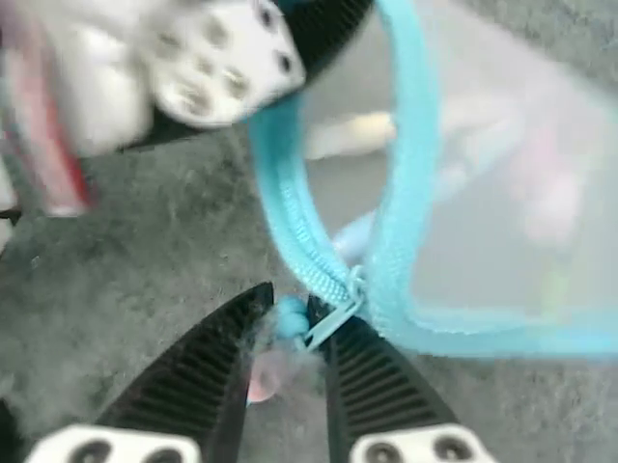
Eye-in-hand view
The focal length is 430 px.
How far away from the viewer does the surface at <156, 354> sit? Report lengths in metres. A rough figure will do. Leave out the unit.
0.23
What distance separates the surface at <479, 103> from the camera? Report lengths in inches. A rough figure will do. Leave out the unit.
10
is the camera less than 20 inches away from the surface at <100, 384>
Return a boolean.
True
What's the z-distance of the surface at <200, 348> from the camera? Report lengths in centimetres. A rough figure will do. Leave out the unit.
10
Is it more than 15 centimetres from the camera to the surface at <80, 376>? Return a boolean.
True
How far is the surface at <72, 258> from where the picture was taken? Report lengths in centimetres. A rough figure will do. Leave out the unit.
22
